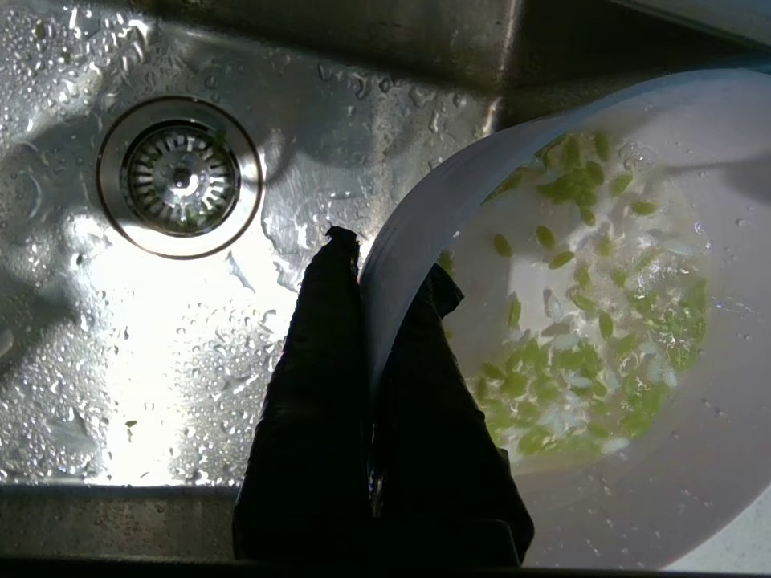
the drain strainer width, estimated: 12 cm
